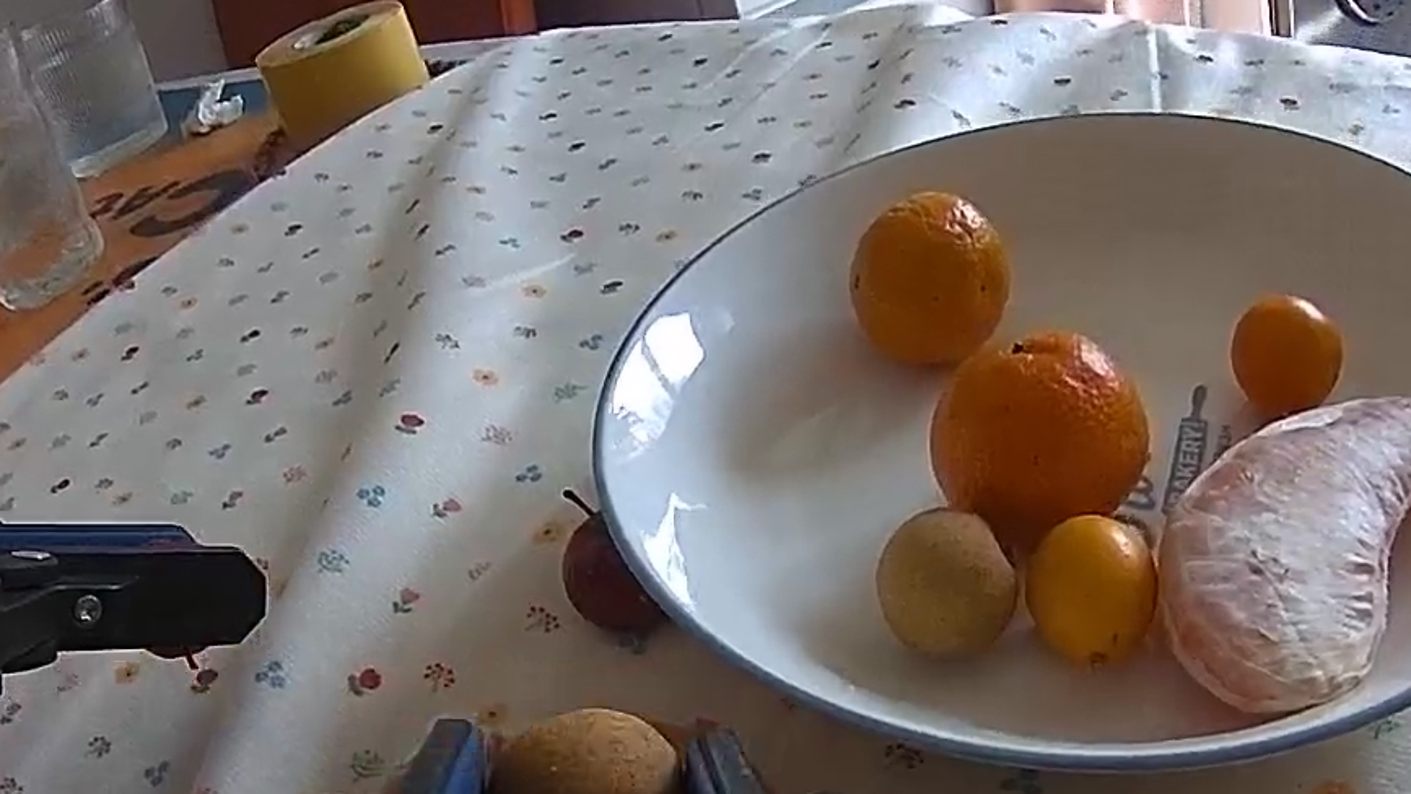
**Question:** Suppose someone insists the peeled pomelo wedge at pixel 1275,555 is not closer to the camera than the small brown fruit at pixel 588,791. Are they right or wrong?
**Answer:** right

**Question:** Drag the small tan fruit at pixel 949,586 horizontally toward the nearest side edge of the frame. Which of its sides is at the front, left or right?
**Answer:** right

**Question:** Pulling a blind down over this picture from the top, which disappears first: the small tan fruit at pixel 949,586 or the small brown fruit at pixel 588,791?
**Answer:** the small tan fruit

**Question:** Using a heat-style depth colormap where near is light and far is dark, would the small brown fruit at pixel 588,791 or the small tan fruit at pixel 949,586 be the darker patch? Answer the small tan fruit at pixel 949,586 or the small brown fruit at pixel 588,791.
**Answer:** the small tan fruit

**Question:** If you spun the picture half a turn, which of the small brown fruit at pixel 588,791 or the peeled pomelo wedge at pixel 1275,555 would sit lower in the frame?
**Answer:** the peeled pomelo wedge

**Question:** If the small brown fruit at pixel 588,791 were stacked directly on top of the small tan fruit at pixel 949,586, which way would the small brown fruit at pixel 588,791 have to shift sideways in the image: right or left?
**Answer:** right

